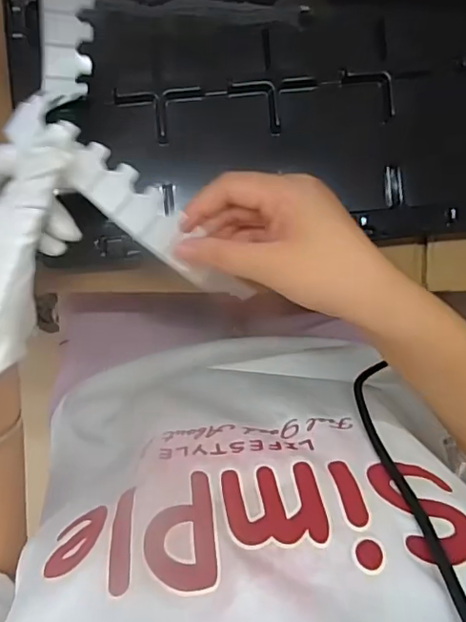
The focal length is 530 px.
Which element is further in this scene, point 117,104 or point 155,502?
point 117,104

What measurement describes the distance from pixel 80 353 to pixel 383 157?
353 millimetres

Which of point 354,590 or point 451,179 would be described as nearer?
point 354,590

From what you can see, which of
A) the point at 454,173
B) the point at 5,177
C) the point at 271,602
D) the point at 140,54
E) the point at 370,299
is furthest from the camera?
the point at 454,173

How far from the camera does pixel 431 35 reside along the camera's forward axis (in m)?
0.391

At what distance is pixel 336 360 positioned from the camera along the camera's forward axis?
0.474 metres

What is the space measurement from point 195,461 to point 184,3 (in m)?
0.315

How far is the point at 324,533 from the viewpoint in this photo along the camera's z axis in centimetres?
26.5

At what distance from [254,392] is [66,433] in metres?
0.204

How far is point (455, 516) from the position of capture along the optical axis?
27.3 centimetres

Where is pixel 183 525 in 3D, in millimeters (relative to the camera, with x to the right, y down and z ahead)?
(-26, 106, 266)

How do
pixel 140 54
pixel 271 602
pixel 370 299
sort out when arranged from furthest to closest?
1. pixel 140 54
2. pixel 370 299
3. pixel 271 602

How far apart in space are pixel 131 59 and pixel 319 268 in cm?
20.9

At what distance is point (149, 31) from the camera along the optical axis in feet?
1.200

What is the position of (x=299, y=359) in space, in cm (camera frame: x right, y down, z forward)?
(5.6, 4.1, 47.7)

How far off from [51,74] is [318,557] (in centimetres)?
31.6

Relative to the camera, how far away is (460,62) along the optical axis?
0.394 metres

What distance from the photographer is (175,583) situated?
246 millimetres

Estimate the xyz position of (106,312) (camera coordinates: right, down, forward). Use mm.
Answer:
(-138, 1, 559)

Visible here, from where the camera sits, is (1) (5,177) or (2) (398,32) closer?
(1) (5,177)

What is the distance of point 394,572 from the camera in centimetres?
24.5

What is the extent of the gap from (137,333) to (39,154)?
330 millimetres

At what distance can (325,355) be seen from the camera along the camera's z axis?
48.7 centimetres
